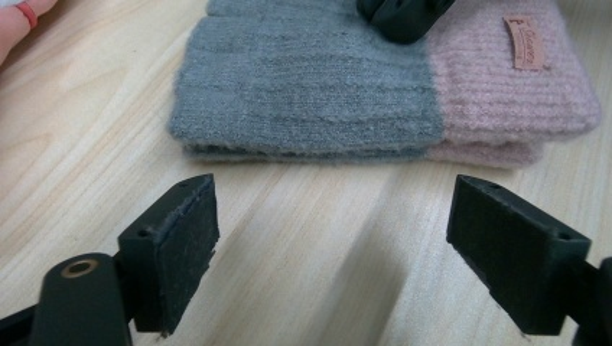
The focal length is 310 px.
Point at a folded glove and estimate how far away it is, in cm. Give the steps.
Location: (311, 80)
Edge pixels: (176, 84), (589, 84)
Apparent size = 589 - 176 = 413 px
Real size ~ 15.9 cm
Distance from the camera = focal length * real size / apparent size = 310 * 15.9 / 413 = 11.9 cm
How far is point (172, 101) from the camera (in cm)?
13.7
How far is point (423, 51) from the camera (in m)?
0.127
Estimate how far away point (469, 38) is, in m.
0.126
